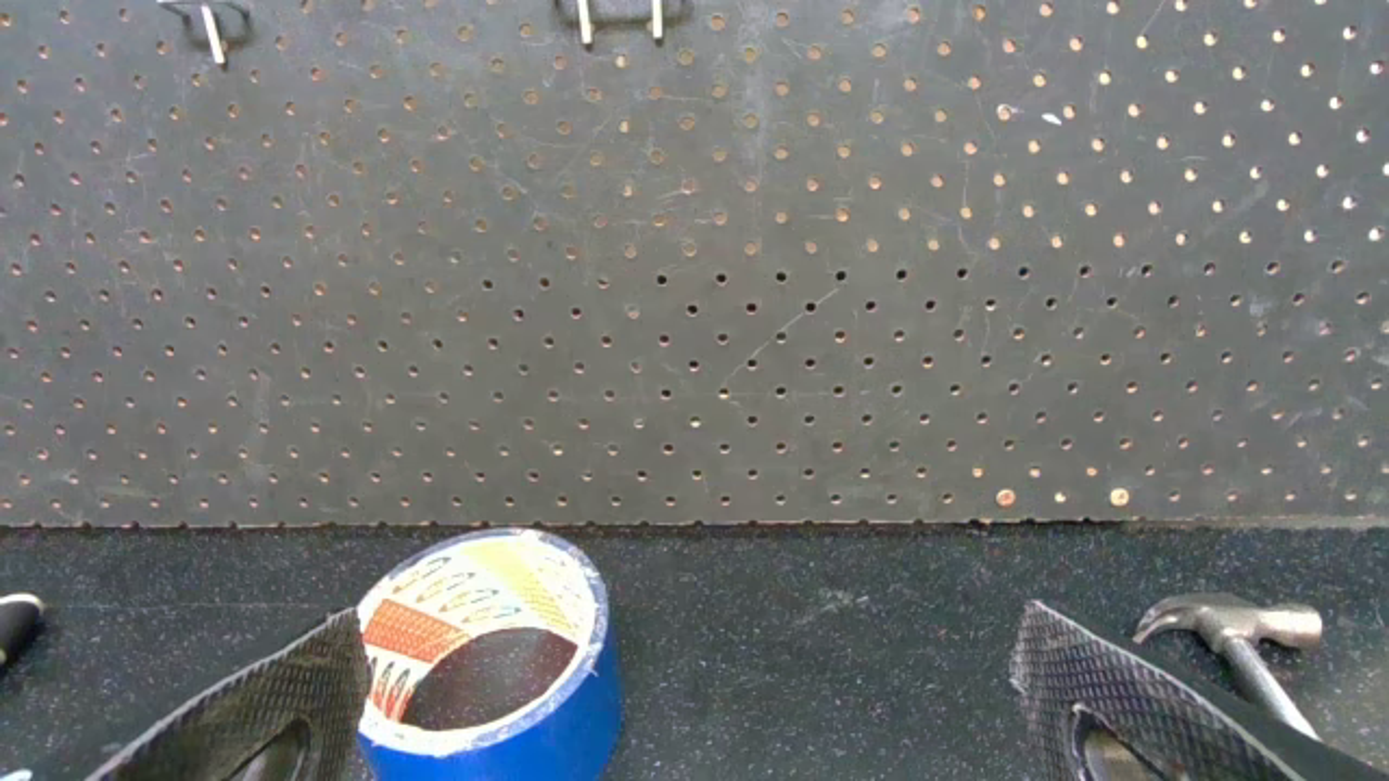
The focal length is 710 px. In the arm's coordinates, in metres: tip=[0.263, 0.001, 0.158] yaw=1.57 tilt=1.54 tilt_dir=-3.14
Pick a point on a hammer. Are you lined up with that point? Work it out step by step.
Hammer: pixel (1227, 619)
Going straight down, the gripper lands: below the picture
Error right in the picture ~ 0.192 m
Error up in the picture ~ 0.118 m
Picture right, in the arm's axes = (cos(yaw), sin(yaw)) = (cos(1.57), sin(1.57)) = (0.001, 1.000)
Picture up, in the arm's axes = (-sin(yaw), cos(yaw)) = (-1.000, 0.001)
Move = error right * picture right + error up * picture up = 0.192 * (0.001, 1.000) + 0.118 * (-1.000, 0.001) = (-0.118, 0.192) m
New position = tip + move = (0.263, 0.001) + (-0.118, 0.192) = (0.145, 0.193) m
Distance to move = sqrt((-0.118)**2 + 0.192**2) = 0.225 m
Lined up (within 0.02 m)? 0.225 >= 0.02, so no
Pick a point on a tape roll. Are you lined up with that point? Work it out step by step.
Tape roll: pixel (489, 575)
Going straight down, the gripper lands: below the picture
Error right in the picture ~ -0.082 m
Error up in the picture ~ 0.124 m
Picture right, in the arm's axes = (cos(yaw), sin(yaw)) = (cos(1.57), sin(1.57)) = (0.001, 1.000)
Picture up, in the arm's axes = (-sin(yaw), cos(yaw)) = (-1.000, 0.001)
Move = error right * picture right + error up * picture up = -0.082 * (0.001, 1.000) + 0.124 * (-1.000, 0.001) = (-0.124, -0.082) m
New position = tip + move = (0.263, 0.001) + (-0.124, -0.082) = (0.139, -0.081) m
Distance to move = sqrt((-0.124)**2 + (-0.082)**2) = 0.149 m
Lined up (within 0.02 m)? 0.149 >= 0.02, so no
